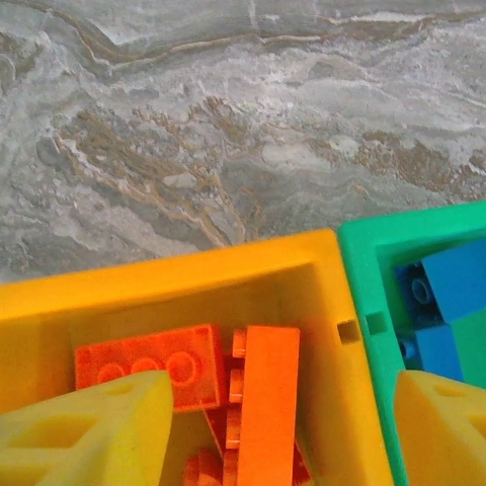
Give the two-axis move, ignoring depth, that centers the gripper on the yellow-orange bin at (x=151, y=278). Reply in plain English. Needs 4.0 cm left and 1.0 cm up to point at the yellow-orange bin at (x=151, y=278).
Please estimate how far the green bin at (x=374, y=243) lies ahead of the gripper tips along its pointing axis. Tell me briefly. Still 5.3 cm.
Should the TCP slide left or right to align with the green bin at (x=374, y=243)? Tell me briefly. Right, no doubt.
